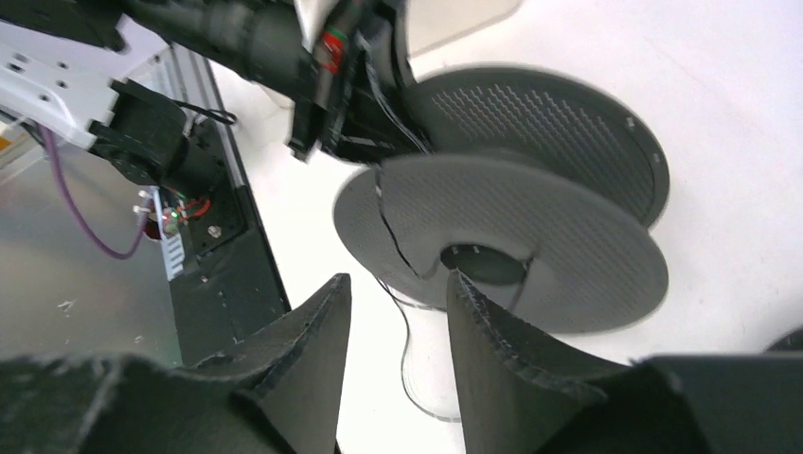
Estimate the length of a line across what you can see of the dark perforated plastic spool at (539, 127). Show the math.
Physical size ≈ 14.6 cm
Endpoints: (416, 84), (668, 174)
Size in the image = √((668 - 416)² + (174 - 84)²) = 268 px
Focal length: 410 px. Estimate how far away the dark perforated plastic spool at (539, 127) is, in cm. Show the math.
Depth = focal length · physical size / size in the image = 410 · 14.6 / 268 = 22.3 cm
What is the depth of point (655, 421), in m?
0.03
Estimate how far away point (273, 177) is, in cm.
48.7
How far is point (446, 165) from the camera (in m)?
0.20
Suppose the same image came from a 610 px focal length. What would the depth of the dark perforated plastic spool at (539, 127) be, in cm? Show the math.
Depth = focal length · physical size / size in the image = 610 · 14.6 / 268 = 33.2 cm
